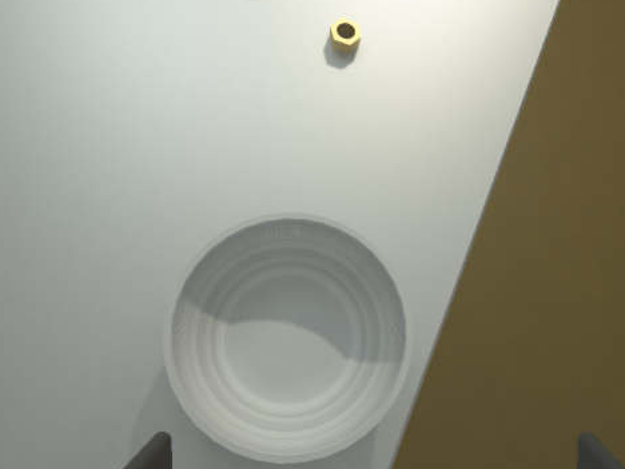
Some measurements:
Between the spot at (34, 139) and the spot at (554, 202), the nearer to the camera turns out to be the spot at (34, 139).
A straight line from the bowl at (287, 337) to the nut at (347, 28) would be 17.8 centimetres long.
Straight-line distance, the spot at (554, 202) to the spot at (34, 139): 119.7 centimetres.
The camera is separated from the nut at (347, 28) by 32.7 centimetres.
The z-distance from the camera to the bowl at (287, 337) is 27.3 centimetres.
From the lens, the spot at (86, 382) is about 26.6 centimetres away.
